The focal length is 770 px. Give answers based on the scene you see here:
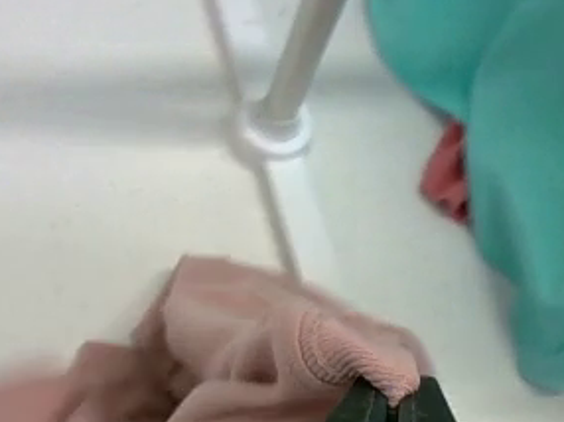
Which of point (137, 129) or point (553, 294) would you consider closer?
point (553, 294)

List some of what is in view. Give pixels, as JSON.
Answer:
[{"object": "t-shirt", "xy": [87, 417]}]

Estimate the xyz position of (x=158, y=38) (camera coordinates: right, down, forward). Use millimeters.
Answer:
(-88, -127, 622)

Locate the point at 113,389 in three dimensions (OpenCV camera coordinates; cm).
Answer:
(-10.5, 11.4, 50.4)

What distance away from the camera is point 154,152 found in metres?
0.582

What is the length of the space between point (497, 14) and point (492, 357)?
28.0 centimetres

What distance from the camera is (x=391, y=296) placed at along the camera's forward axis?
56.3cm

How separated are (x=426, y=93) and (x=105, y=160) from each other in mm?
253

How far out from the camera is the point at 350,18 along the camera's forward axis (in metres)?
0.662

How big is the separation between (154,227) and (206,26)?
0.173m

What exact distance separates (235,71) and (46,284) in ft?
0.678

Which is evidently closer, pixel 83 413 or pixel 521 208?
pixel 83 413

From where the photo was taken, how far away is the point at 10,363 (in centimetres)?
50.6

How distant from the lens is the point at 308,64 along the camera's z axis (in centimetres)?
50.1

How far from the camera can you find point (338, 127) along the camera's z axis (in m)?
0.616

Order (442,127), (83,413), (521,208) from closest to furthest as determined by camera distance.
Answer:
1. (83,413)
2. (521,208)
3. (442,127)

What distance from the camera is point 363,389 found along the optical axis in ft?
0.426

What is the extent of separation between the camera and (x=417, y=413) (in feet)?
0.378
